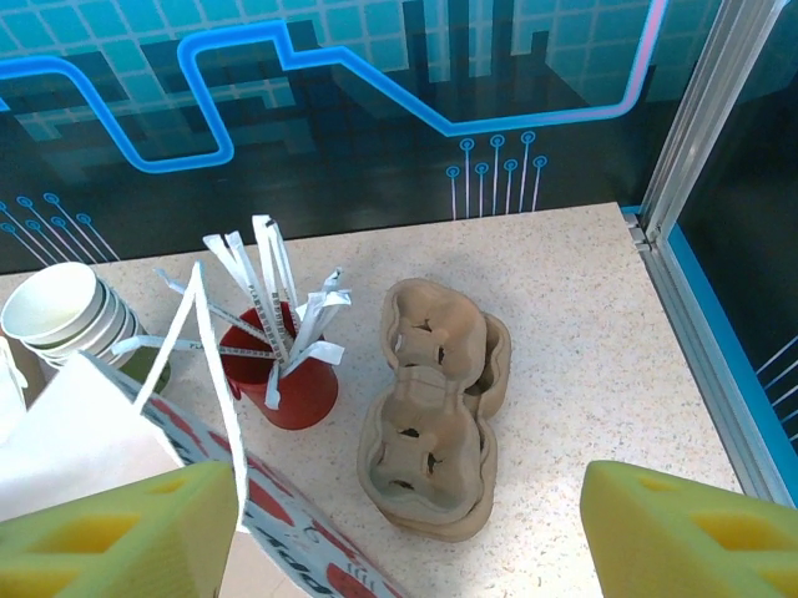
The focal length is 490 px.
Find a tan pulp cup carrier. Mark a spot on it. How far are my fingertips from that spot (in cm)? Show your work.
Where the fingertips would meet: at (408, 485), depth ≈ 9.3 cm
Tan pulp cup carrier: at (428, 451), depth ≈ 43.2 cm
Forward = object depth − fingertip depth = 43.2 − 9.3 = 33.9 cm
Right of the fingertips ≈ 2.3 cm
Down from the fingertips ≈ 9.6 cm
Straight-line distance = √(forward² + right² + down²) = √(33.9² + 2.3² + 9.6²) = 35.3 cm
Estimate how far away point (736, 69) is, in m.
0.484
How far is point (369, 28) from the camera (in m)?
0.476
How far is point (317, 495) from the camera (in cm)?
49.6
